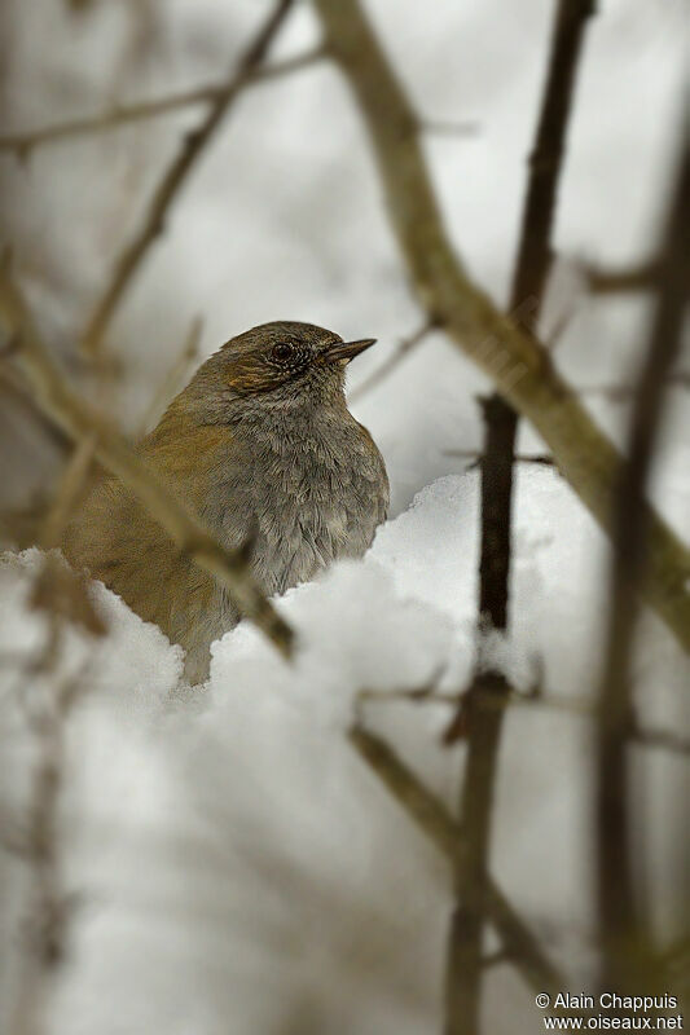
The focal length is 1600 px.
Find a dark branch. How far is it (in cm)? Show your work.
Position in the image: (623, 603)
Edge pixels: (610, 985), (688, 144)
Size in the image = sqrt((688 - 610)**2 + (985 - 144)**2) = 845 px
Physical size ~ 13.6 cm
Distance from the camera = focal length * physical size / size in the image = 1600 * 13.6 / 845 = 25.8 cm
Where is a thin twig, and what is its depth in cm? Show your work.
Position in the image: (456, 850)
Edge pixels: (357, 726), (557, 987)
Size in the image = sqrt((557 - 357)**2 + (987 - 726)**2) = 329 px
Physical size ~ 6.2 cm
Distance from the camera = focal length * physical size / size in the image = 1600 * 6.2 / 329 = 30.2 cm
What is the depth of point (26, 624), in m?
0.366
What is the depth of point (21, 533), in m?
0.411
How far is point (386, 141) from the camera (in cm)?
31.6
